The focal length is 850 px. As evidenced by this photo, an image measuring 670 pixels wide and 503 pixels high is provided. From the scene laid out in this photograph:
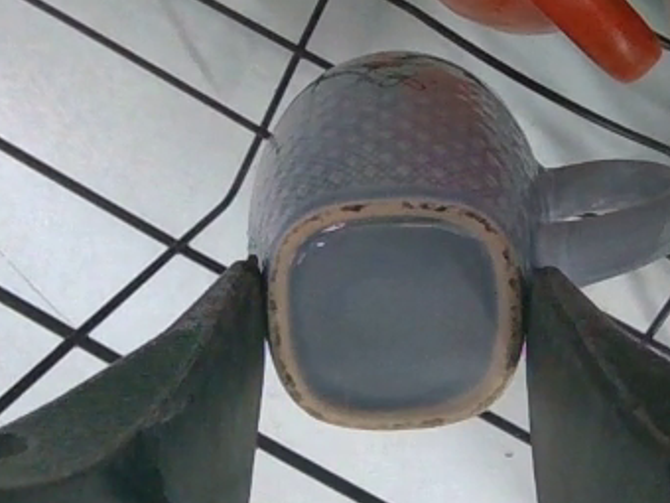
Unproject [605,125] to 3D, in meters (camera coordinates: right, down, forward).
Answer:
(0.082, -0.038, 0.249)

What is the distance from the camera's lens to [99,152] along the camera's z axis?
0.301m

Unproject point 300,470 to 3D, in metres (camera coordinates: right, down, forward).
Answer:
(-0.012, 0.081, 0.327)

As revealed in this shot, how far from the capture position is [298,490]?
0.330m

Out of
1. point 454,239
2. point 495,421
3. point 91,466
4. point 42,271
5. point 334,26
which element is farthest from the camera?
point 42,271

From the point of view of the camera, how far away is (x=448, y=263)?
134mm

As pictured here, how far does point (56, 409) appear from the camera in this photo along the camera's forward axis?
91mm

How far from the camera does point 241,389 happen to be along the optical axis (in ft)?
0.386

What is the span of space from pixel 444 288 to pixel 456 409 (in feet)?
0.070

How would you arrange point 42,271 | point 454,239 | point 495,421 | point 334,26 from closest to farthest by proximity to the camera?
point 454,239, point 334,26, point 495,421, point 42,271

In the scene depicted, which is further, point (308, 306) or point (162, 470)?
point (308, 306)

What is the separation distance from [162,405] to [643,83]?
0.657 feet

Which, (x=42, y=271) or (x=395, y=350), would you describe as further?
(x=42, y=271)

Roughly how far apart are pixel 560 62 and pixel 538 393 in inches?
5.84

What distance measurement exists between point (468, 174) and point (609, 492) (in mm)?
65

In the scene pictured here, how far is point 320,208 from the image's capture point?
0.447 ft

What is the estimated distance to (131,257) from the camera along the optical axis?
0.313 metres

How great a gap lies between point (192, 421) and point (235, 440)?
25mm

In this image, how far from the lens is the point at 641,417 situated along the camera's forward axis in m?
0.083

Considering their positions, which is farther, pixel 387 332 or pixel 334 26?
pixel 334 26

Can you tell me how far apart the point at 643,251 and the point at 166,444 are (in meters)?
0.111

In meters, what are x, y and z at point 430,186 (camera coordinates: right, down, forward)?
(0.016, -0.011, 0.136)

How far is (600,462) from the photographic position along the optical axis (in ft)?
0.297
